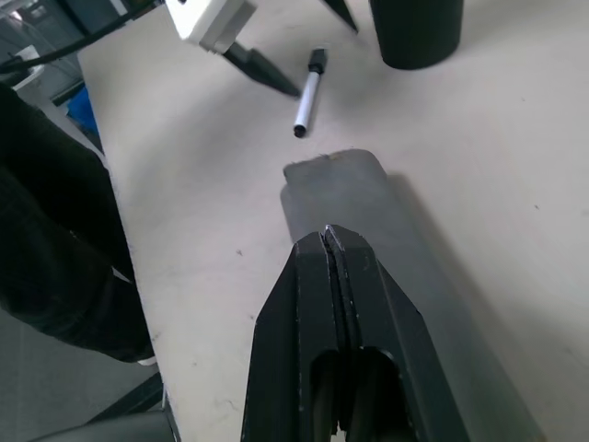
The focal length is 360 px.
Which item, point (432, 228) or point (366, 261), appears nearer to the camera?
point (366, 261)

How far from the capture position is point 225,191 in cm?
23.3

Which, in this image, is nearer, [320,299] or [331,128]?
[320,299]

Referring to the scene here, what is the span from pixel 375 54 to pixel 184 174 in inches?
6.10

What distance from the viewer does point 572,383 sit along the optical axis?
0.114m

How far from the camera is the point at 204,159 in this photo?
0.257 metres

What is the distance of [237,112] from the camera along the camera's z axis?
0.878 ft

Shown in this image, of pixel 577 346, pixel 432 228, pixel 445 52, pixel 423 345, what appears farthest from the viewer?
pixel 445 52

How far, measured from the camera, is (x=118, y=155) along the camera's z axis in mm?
310

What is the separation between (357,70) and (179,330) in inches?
7.74

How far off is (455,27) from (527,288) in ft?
0.518

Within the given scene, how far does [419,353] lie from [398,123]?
0.551ft

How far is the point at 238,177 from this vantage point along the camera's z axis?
0.234 meters

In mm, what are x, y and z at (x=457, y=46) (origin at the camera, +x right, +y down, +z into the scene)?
(103, -107, 220)

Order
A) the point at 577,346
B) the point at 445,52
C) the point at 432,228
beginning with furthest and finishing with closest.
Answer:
the point at 445,52 → the point at 432,228 → the point at 577,346

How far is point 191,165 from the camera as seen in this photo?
0.260 m

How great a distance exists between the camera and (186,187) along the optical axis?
0.822ft

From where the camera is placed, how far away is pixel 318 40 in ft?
0.909

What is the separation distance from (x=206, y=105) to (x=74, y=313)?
464mm

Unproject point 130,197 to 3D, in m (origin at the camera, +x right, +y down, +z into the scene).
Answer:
(-0.118, -0.018, 0.271)

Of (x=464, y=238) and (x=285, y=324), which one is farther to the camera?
(x=464, y=238)

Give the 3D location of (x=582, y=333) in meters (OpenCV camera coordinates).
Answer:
(0.097, 0.037, 0.119)

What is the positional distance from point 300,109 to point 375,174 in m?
0.100
